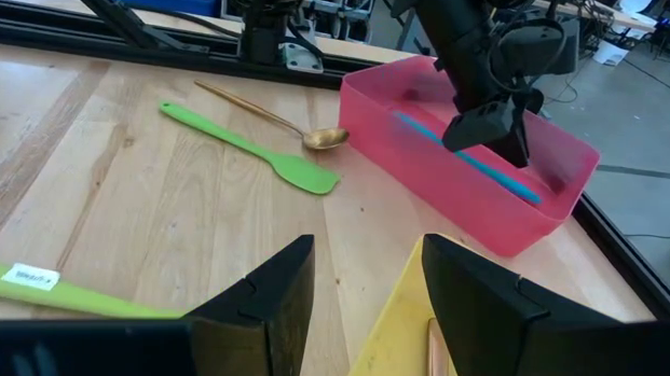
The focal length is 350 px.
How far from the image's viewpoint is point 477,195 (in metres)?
0.32

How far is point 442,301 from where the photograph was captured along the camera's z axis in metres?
0.09

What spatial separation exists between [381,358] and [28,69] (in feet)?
1.50

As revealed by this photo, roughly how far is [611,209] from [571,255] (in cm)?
211.6

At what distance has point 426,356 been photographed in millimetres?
247

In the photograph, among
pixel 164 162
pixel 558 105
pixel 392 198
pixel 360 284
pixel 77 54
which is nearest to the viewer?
pixel 360 284

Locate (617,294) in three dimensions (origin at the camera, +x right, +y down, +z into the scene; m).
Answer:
(0.275, 0.104, 0.336)

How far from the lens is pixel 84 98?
14.18 inches

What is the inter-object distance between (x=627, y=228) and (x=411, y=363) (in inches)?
89.15

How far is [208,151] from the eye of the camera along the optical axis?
346mm

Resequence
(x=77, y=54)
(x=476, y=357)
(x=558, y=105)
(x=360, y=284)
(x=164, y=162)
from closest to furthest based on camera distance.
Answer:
(x=476, y=357) < (x=360, y=284) < (x=164, y=162) < (x=77, y=54) < (x=558, y=105)

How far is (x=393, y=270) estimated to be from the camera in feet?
0.97

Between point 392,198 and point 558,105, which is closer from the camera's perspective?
point 392,198

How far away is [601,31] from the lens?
238.3 centimetres

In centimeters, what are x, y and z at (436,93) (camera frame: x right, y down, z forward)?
(14.5, -13.6, 50.0)

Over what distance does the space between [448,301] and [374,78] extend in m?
0.38

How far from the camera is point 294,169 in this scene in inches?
13.78

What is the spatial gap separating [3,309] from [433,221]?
0.33 metres

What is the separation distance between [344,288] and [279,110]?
24.4cm

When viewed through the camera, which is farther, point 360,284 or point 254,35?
point 254,35

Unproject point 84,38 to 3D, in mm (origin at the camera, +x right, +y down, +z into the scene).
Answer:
(-295, -177, 408)

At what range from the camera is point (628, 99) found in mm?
3464

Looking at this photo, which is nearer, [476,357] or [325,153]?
[476,357]
